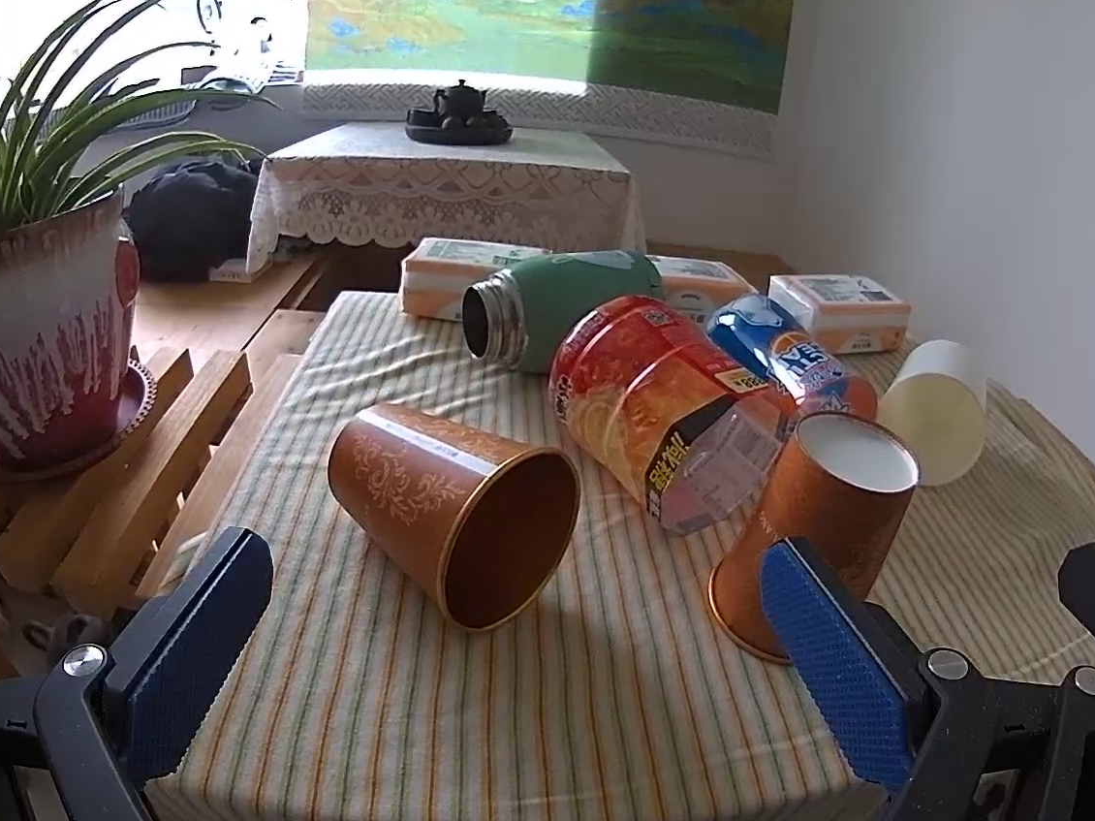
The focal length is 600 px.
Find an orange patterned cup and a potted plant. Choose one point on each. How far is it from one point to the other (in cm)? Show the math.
Orange patterned cup: at (457, 486), depth ≈ 18.8 cm
Potted plant: at (16, 263), depth ≈ 20.4 cm
Offset in the image plane ≈ 23.2 cm
Depth offset = 20.4 - 18.8 = 1.6 cm
Distance = sqrt(offset in the image plane^2 + depth offset^2) = sqrt(23.2^2 + 1.6^2) = 23.3 cm
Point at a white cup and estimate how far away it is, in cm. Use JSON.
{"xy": [937, 398], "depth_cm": 28.9}
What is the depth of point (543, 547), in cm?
23.4
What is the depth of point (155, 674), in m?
0.06
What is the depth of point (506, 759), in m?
0.16
